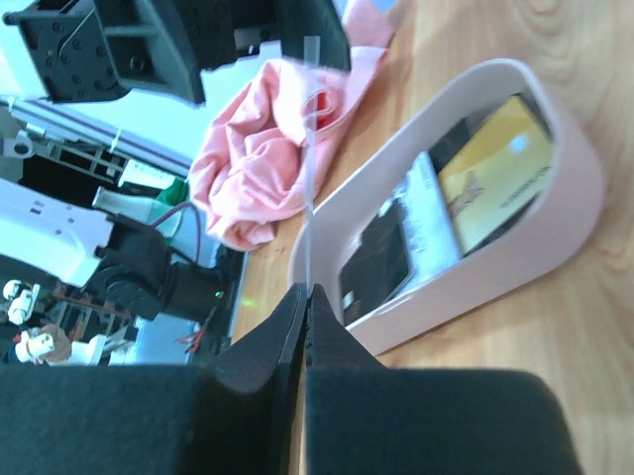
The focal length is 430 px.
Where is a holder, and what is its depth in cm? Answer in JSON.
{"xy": [552, 230], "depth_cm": 15.7}
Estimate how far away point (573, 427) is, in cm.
15.5
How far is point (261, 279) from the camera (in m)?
0.444
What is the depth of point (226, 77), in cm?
61.0
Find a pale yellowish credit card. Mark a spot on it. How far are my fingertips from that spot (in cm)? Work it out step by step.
Where the fingertips would meet: at (308, 291), depth ≈ 14.9 cm
Pale yellowish credit card: at (493, 175), depth ≈ 19.1 cm
Forward = object depth − fingertip depth = 19.1 − 14.9 = 4.2 cm
Right of the fingertips ≈ 8.2 cm
Down from the fingertips ≈ -4.6 cm
Distance = √(forward² + right² + down²) = √(4.2² + 8.2² + (-4.6)²) = 10.3 cm
